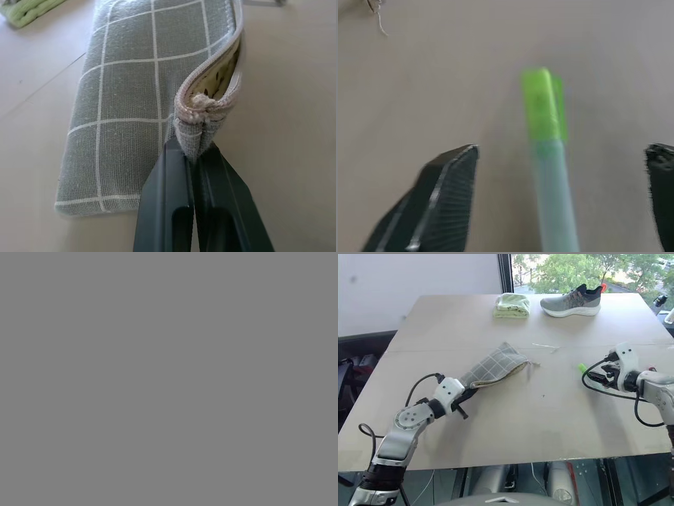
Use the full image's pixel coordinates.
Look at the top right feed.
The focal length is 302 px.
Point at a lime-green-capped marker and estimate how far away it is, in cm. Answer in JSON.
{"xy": [548, 154], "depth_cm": 11.2}
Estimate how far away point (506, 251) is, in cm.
11.0
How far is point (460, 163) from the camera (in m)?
0.09
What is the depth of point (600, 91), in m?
0.14
